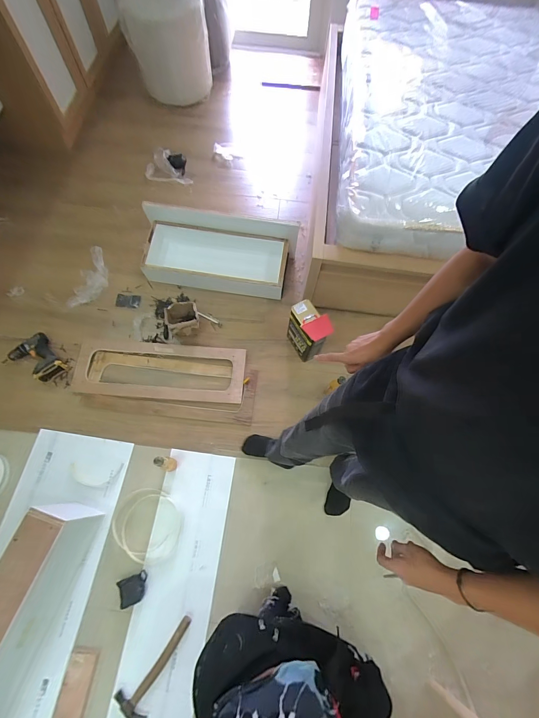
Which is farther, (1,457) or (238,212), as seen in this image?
(238,212)

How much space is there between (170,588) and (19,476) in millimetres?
715

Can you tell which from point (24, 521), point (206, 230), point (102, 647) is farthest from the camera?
point (206, 230)

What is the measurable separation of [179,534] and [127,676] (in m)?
0.414

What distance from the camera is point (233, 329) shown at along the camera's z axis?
1.490 m

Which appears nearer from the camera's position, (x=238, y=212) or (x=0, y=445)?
(x=0, y=445)

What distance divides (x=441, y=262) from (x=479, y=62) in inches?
38.10

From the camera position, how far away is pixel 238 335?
1.473 m

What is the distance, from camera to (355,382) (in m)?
0.560

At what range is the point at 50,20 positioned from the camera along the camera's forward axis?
1.681 metres

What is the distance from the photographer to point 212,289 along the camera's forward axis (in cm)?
154.2

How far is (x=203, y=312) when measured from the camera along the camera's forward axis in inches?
61.15

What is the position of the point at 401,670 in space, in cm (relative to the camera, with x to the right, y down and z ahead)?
(44.3, 104.5, 105.5)

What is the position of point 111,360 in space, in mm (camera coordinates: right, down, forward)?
(-698, 5, 1389)

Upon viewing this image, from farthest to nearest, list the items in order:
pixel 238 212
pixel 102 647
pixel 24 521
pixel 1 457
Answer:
pixel 238 212
pixel 1 457
pixel 102 647
pixel 24 521

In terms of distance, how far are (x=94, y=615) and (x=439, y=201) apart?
1.801m

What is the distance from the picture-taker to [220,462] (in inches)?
49.68

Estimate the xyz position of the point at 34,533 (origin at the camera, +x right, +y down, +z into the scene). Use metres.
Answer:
(-0.683, 0.506, 0.911)

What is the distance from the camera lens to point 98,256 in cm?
159.0

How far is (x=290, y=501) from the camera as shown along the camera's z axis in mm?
1242

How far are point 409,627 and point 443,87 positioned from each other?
2072mm

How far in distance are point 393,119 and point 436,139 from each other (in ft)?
0.585
